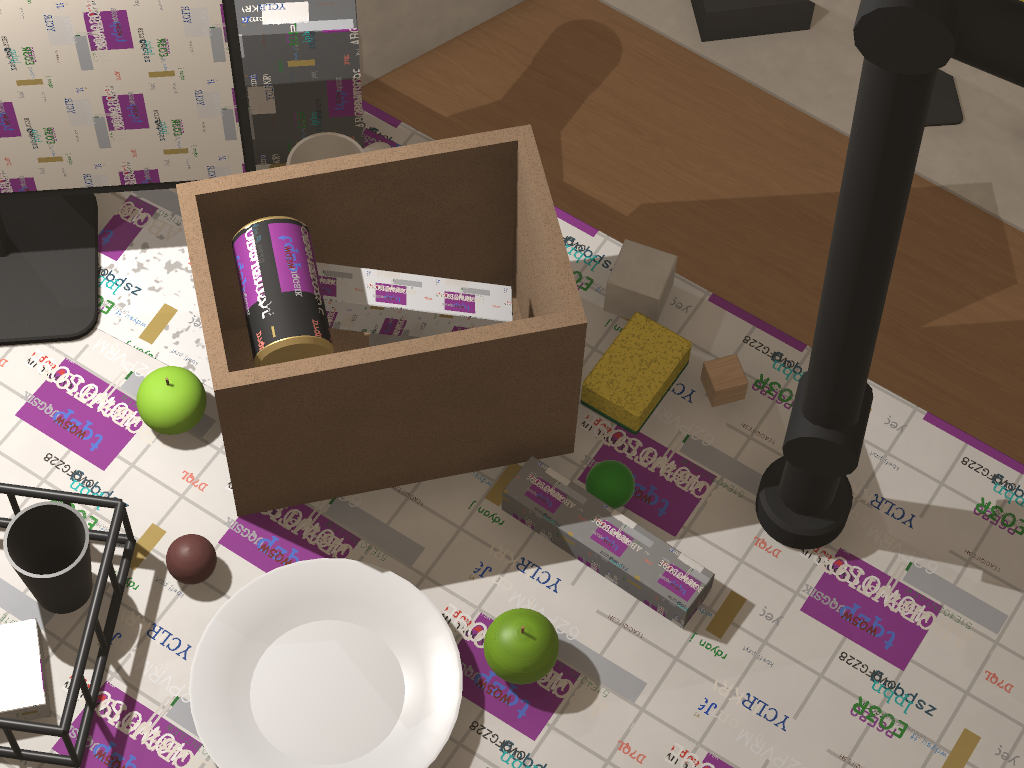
[INFO] d(the ball at (611, 483), the spot at (627, 211)): 1.3 meters.
[INFO] the spot at (294, 623) distance from viewpoint: 1.8 meters.
[INFO] nearer item, the box at (409, 302) vs the spot at (628, 110): The box at (409, 302).
[INFO] depth to the cup at (50, 551): 1.8 meters.
[INFO] the ball at (611, 483) z-depth: 1.9 meters.
[INFO] closer one (the spot at (494, 651), the spot at (363, 67)): The spot at (494, 651).
[INFO] farther one between the spot at (938, 676) and the spot at (627, 211): The spot at (627, 211).
